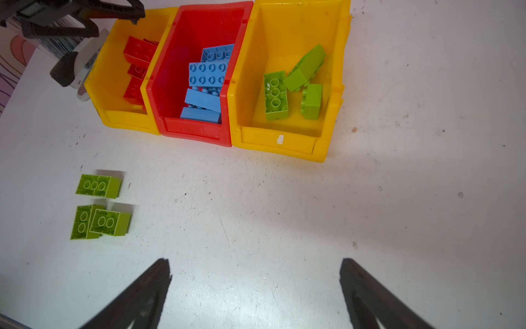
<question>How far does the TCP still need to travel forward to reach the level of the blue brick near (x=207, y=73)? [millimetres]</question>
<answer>Something like 239 mm.</answer>
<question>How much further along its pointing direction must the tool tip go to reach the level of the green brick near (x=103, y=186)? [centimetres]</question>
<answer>About 19.3 cm, forward only.</answer>
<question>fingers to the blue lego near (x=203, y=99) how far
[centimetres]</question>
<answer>roughly 22.4 cm</answer>
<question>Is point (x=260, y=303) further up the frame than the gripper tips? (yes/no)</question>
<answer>No.</answer>
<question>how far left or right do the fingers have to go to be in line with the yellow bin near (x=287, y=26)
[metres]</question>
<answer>Just about 0.052 m right.</answer>
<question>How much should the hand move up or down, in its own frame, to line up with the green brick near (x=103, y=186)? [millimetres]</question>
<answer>It's 80 mm down in the gripper's frame.</answer>
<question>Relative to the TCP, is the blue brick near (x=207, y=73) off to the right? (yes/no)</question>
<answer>No.</answer>
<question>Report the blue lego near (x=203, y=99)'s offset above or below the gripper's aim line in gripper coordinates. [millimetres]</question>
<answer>Move 45 mm up.</answer>
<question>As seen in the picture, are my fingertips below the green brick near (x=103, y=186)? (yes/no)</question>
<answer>Yes.</answer>
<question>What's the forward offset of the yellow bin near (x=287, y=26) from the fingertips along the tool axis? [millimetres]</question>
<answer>247 mm or so.</answer>
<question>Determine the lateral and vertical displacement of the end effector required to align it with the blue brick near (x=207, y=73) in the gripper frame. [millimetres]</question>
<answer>Go 65 mm left and 76 mm up.</answer>
